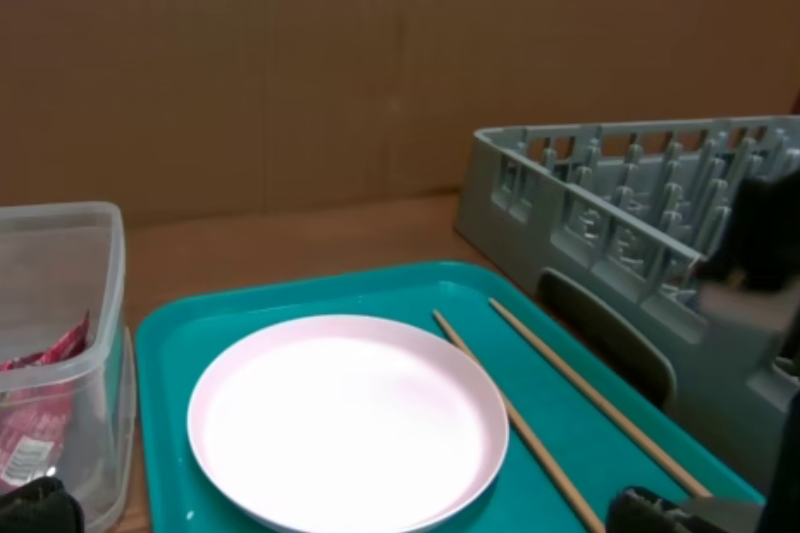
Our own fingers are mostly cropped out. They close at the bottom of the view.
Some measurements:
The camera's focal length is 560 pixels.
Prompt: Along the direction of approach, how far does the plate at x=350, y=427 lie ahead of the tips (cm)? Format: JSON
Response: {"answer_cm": 20.3}

